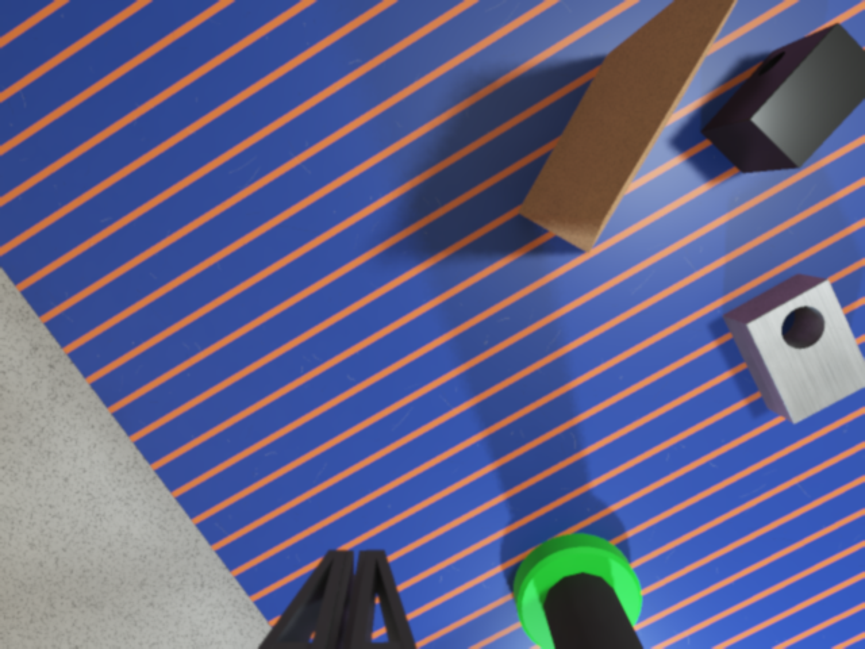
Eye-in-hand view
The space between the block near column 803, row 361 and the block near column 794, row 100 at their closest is 3.1 in.
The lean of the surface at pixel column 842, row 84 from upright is 90°.
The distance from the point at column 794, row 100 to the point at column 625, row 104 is 5.0 in.
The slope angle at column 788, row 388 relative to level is 1°.
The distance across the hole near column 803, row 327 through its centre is 1.1 in.
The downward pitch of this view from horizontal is 78°.
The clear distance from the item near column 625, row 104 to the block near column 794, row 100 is 0.8 in.
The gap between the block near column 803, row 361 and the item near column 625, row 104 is 4.0 in.
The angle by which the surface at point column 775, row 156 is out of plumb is 0°.
